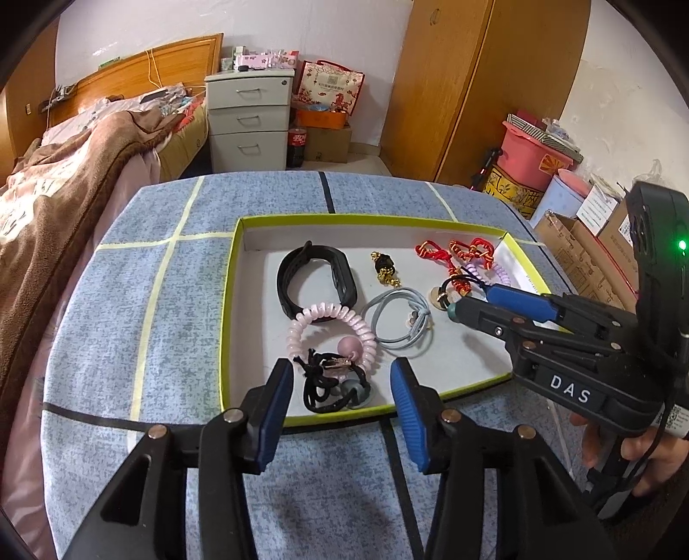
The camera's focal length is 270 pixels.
Tell me how far into the scene pixel (139,273) sits, measured from the camera. Report lengths in cm. Just the number.
Answer:
17.9
Say the depth of pixel (225,350). Report lengths in cm. Just the number.
Answer:
12.8
Kindly provide the distance between pixel (139,273) and pixel (420,248). Report lengths in cm. Just the number.
Answer:
25.5
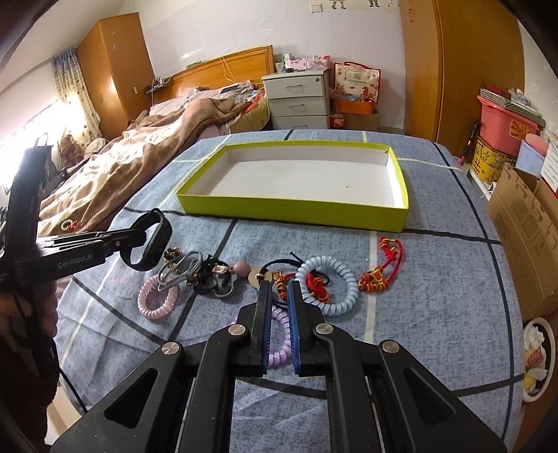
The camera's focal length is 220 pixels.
Tell me how far into the scene pixel (256,403) sits, measured from the camera. Report lengths in cm. Just the number.
Answer:
11.4
Say the depth of pixel (239,255). Report lengths in cm. Just the number.
Answer:
21.0
Kindly provide the distance between pixel (144,110) and pixel (134,145). Report lengths in cm. Just the number.
Answer:
117.7
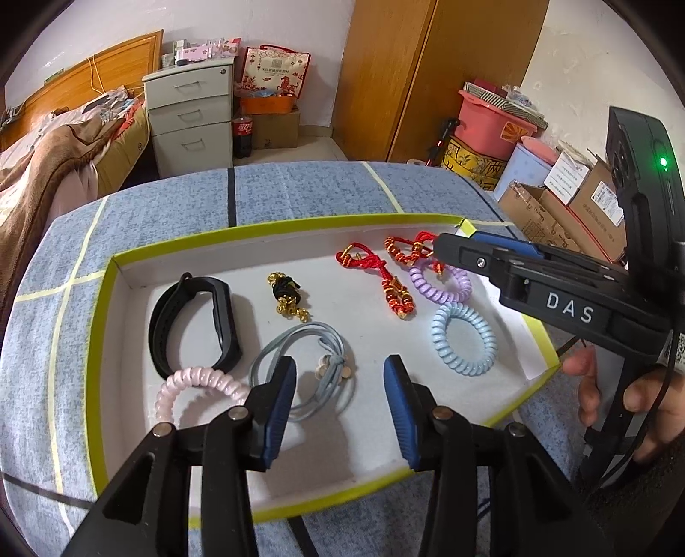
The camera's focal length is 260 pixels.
Tell me how far into the scene pixel (483,315) sits, measured from the camera. Report lengths in cm. Just the number.
Answer:
18.4
Say the depth of pixel (296,199). Report lengths in cm. Just the number.
Answer:
22.4
Kindly provide the distance between pixel (427,473) and pixel (337,253). Report lengths in cm. Just the number.
Answer:
15.5
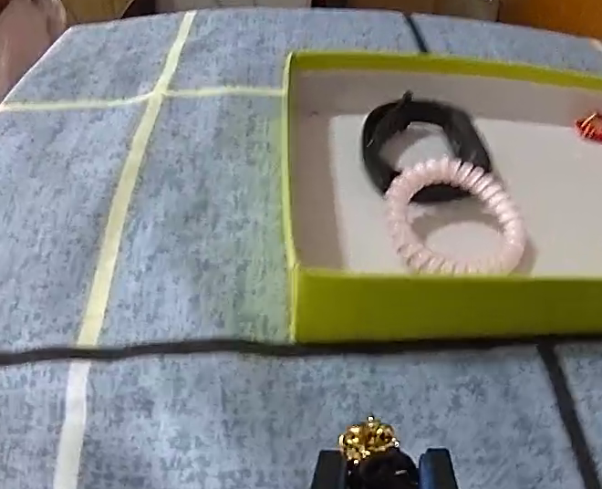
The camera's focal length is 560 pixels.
Tell me how far into the scene pixel (223,277) sits, measured from the camera. Report lengths in cm. Just the number.
Answer:
19.9
Say the depth of pixel (284,487). Report lengths in cm. Just the number.
Answer:
14.3
Kindly provide the distance between pixel (223,277) and pixel (354,298). Report lengths in cm. Just the number.
Answer:
5.6
